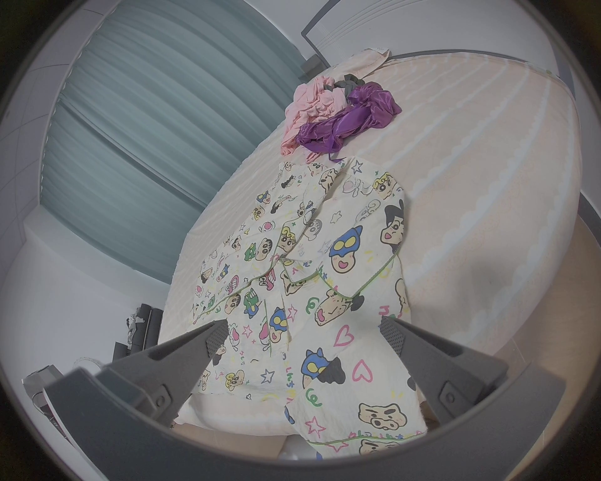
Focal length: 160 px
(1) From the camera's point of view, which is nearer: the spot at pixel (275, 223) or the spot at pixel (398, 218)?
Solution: The spot at pixel (398, 218).
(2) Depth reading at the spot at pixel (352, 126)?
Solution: 29.8 centimetres.
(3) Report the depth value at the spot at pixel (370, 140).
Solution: 28.4 centimetres.
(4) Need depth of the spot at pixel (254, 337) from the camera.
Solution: 22.6 centimetres.
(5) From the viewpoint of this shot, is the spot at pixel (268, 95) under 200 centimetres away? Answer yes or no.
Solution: Yes.
